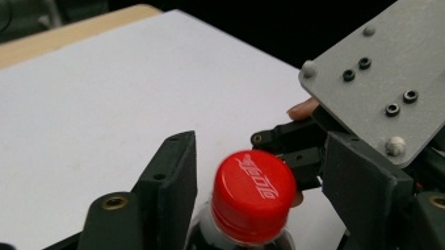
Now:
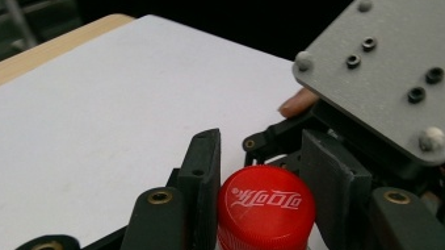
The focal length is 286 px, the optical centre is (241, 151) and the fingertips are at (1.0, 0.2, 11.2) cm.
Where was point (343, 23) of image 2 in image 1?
[348, 42]
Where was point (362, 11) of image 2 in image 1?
[366, 35]
